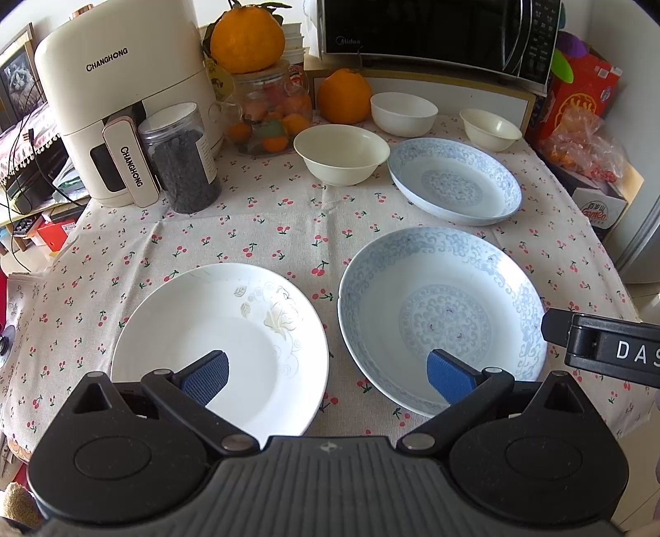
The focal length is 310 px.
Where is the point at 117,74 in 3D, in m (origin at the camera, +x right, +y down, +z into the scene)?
(-0.246, -0.242, 0.234)

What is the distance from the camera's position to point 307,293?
277mm

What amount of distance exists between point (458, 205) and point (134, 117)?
40.7 cm

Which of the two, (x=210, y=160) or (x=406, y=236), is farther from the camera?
(x=210, y=160)

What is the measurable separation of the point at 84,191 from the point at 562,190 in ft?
3.484

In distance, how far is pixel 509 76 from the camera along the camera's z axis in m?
0.426

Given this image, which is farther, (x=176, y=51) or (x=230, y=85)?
(x=230, y=85)

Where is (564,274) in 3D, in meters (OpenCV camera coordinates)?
(0.282, -0.007, 0.286)

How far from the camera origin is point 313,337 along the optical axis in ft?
0.738

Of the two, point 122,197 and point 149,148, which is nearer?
point 149,148

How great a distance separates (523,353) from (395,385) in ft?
0.377

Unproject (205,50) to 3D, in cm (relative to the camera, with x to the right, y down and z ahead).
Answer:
(-16.8, -31.5, 30.9)

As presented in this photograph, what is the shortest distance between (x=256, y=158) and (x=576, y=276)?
1.517ft

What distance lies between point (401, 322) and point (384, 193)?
185 millimetres

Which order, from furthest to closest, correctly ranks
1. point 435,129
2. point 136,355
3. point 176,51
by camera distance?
point 435,129
point 176,51
point 136,355

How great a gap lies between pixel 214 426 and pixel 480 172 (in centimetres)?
45.4

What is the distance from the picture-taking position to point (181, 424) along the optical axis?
6.5 cm

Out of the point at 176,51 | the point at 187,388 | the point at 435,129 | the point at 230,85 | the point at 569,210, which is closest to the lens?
the point at 187,388

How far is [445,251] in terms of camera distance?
28.8 centimetres

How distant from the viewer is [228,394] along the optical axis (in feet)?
0.728

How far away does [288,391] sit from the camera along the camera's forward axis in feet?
0.718

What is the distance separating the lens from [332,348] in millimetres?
243

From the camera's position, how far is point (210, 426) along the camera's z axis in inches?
2.55
